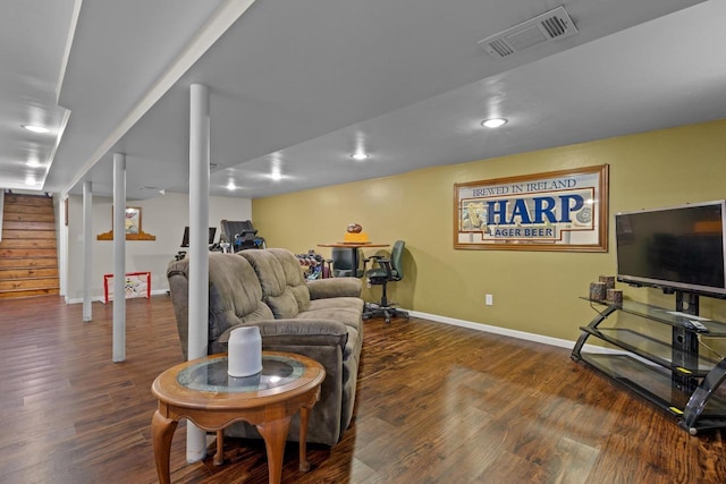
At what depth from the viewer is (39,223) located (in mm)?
7332

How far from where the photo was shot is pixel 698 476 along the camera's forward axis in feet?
5.41

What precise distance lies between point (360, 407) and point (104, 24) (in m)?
2.54

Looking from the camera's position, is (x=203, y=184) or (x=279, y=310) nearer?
(x=203, y=184)

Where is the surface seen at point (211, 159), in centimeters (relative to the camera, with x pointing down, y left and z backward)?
(-82, 150, -325)

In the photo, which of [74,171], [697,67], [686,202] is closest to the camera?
[697,67]

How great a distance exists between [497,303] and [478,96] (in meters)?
2.66

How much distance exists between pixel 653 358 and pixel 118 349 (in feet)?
14.9

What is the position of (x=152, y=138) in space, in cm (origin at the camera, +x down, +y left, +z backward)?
(-83, 169, -264)

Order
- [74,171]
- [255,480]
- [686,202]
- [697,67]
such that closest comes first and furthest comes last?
[255,480]
[697,67]
[686,202]
[74,171]

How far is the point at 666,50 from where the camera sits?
1.74 m

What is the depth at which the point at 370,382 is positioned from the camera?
271 cm

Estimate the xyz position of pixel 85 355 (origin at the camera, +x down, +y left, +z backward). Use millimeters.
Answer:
(1152, 2816, -3344)

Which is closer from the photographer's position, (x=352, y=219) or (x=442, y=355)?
(x=442, y=355)

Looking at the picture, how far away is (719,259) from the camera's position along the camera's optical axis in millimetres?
2260

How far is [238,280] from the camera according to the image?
2.37 metres

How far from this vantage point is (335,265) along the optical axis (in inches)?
220

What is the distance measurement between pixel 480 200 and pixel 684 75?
2365 millimetres

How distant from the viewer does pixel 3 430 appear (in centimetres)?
202

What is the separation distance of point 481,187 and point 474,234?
0.61 m

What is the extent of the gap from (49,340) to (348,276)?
3784mm

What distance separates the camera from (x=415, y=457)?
179cm

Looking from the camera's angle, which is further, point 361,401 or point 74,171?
point 74,171
